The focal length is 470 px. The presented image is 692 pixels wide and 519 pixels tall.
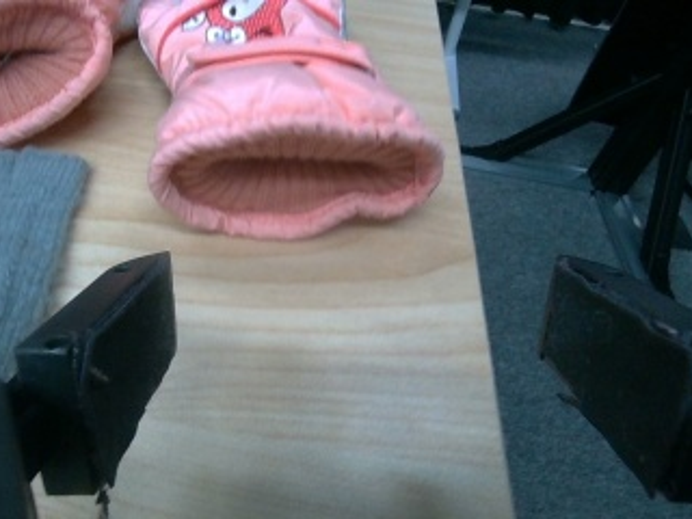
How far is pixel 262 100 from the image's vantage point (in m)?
0.139

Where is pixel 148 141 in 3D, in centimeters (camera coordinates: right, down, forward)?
(-8.6, -5.1, 19.8)

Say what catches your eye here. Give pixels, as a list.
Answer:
- pink glove (297,163)

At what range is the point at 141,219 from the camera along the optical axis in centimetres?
16.8

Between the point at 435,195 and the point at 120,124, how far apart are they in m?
0.143

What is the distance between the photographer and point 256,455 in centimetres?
12.3

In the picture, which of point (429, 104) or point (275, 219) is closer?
point (275, 219)

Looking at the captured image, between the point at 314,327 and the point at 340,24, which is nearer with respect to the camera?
the point at 314,327

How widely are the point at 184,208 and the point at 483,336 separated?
0.108 m

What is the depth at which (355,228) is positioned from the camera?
0.182 metres

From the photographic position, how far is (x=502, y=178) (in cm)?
123.9

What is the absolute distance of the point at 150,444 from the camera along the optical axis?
0.119 m

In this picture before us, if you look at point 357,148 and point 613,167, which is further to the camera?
point 613,167

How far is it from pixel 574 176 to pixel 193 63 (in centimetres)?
130.2

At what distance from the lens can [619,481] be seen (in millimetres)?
770

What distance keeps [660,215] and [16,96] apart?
117.3 centimetres

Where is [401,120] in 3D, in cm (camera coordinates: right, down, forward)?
(1.7, -4.4, 14.8)

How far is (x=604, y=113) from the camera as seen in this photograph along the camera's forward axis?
113.8cm
